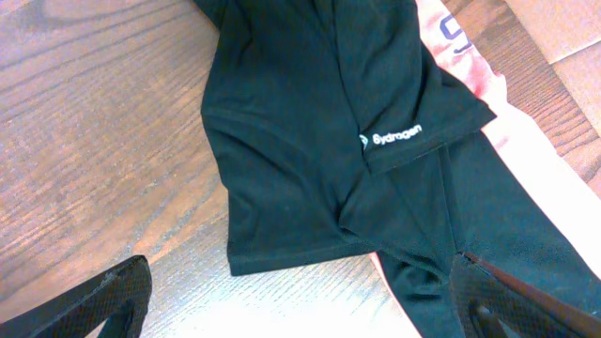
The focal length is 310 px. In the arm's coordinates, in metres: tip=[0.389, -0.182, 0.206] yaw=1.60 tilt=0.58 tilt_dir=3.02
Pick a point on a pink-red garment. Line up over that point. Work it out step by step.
Pink-red garment: pixel (568, 202)
Where the gripper would land: (277, 233)
Offset right in the image ≈ 0.321 m
Offset up in the image ≈ 0.032 m
Image right, in the arm's axes = (cos(yaw), sin(yaw)) = (cos(1.60), sin(1.60)) = (-0.029, 1.000)
Image up, in the arm's axes = (-sin(yaw), cos(yaw)) = (-1.000, -0.029)
Move = offset right × image right + offset up × image up = 0.321 × (-0.029, 1.000) + 0.032 × (-1.000, -0.029) = (-0.041, 0.320) m
Target = tip + move = (0.389, -0.182) + (-0.041, 0.320) = (0.348, 0.138) m
Length of the move = √((-0.041)² + 0.320²) = 0.323 m
Already lined up (within 0.02 m)? 0.323 ≥ 0.02, so no
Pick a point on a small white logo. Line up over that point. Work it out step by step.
Small white logo: pixel (380, 140)
Where the gripper would land: (277, 233)
Offset right in the image ≈ 0.101 m
Offset up in the image ≈ 0.091 m
Image right, in the arm's axes = (cos(yaw), sin(yaw)) = (cos(1.60), sin(1.60)) = (-0.029, 1.000)
Image up, in the arm's axes = (-sin(yaw), cos(yaw)) = (-1.000, -0.029)
Move = offset right × image right + offset up × image up = 0.101 × (-0.029, 1.000) + 0.091 × (-1.000, -0.029) = (-0.094, 0.098) m
Target = tip + move = (0.389, -0.182) + (-0.094, 0.098) = (0.295, -0.084) m
Length of the move = √((-0.094)² + 0.098²) = 0.136 m
Already lined up (within 0.02 m)? 0.136 ≥ 0.02, so no
